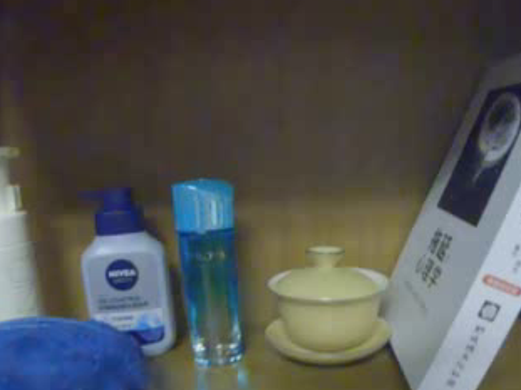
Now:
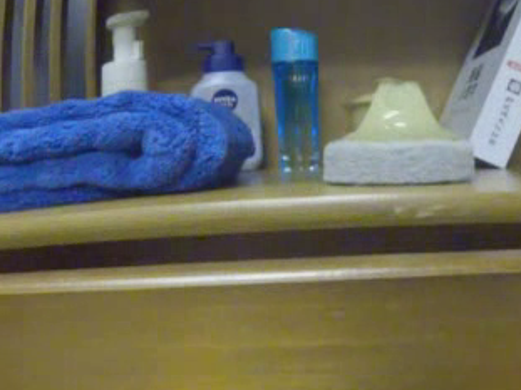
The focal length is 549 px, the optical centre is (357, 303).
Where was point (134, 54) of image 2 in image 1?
[9, 205]
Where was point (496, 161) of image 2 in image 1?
out of view
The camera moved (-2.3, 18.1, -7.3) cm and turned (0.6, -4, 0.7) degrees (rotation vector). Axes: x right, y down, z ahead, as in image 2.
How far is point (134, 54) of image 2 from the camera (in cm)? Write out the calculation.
Match in image 1: (9, 205)
Lens distortion: too large to triangulate
Depth by eye: about 42.2 cm
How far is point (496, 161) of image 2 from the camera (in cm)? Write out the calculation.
Match in image 1: out of view, so can't triangulate
Depth by eye: about 36.5 cm
